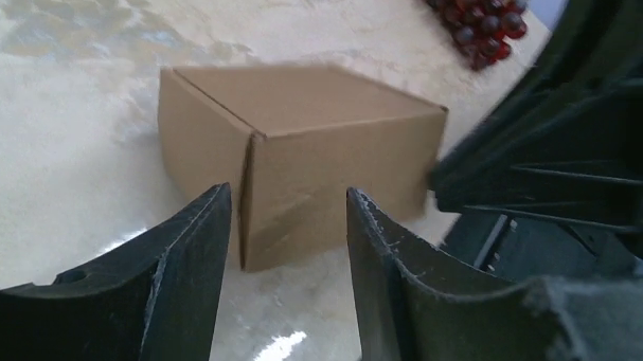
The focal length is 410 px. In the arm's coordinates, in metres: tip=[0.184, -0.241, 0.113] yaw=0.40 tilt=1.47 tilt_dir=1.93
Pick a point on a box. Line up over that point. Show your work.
Box: at (304, 151)
Going straight down, the gripper lands at: (273, 212)
Offset right in the image ≈ 0.006 m
Offset up in the image ≈ 0.019 m
Image right, in the arm's axes = (cos(yaw), sin(yaw)) = (cos(0.40), sin(0.40)) = (0.921, 0.389)
Image up, in the arm's axes = (-sin(yaw), cos(yaw)) = (-0.389, 0.921)
Move = offset right × image right + offset up × image up = 0.006 × (0.921, 0.389) + 0.019 × (-0.389, 0.921) = (-0.002, 0.020) m
New position = tip + move = (0.184, -0.241) + (-0.002, 0.020) = (0.182, -0.221) m
Length of the move = √((-0.002)² + 0.020²) = 0.02010 m
Lined up before moving (within 0.02 m)? 0.02010 ≥ 0.02, so no
